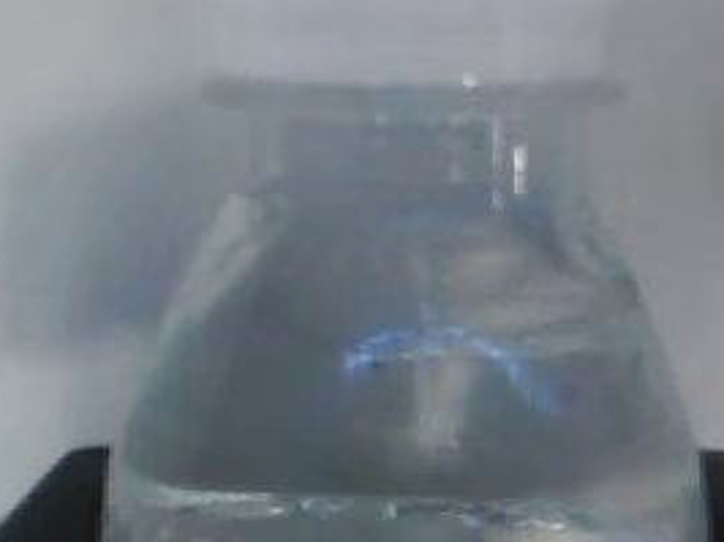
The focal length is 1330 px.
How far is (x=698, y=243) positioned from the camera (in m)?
0.147

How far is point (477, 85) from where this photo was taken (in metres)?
0.143

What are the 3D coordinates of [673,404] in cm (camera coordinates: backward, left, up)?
(-14.8, -3.4, -1.5)

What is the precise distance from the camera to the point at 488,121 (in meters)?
0.144

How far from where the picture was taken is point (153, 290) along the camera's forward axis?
0.142 meters

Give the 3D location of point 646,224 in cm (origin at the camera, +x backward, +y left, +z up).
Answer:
(-14.6, -3.1, 0.5)

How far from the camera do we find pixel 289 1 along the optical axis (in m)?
0.139

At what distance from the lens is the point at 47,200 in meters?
0.139

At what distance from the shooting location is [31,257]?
14.0 centimetres

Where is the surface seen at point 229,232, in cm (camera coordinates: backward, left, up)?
(-14.0, 1.4, 0.4)

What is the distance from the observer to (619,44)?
14.3cm

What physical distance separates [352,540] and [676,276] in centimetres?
6.1

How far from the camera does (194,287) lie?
0.140 m
